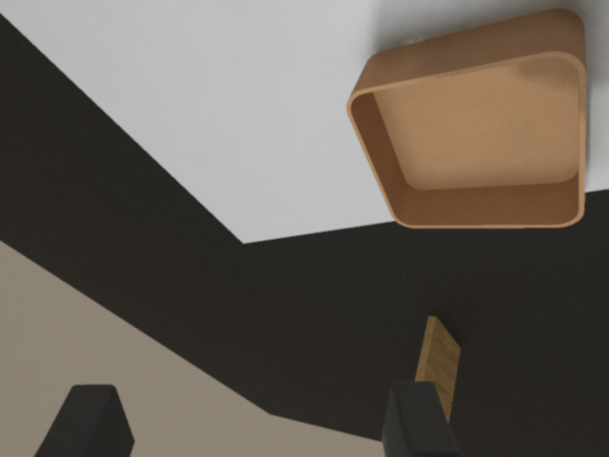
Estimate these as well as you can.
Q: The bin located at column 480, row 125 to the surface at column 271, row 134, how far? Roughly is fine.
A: 22 centimeters
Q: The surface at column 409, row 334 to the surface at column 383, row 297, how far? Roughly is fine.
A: 38 centimeters
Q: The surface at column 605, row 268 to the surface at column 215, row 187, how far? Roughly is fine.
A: 139 centimeters
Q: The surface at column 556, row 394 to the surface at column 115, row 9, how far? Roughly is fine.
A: 264 centimeters
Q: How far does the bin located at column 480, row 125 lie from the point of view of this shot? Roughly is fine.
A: 37 centimeters
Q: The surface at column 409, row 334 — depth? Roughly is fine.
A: 231 centimeters
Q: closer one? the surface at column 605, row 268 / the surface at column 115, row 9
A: the surface at column 115, row 9
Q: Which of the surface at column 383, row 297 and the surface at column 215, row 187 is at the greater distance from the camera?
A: the surface at column 383, row 297
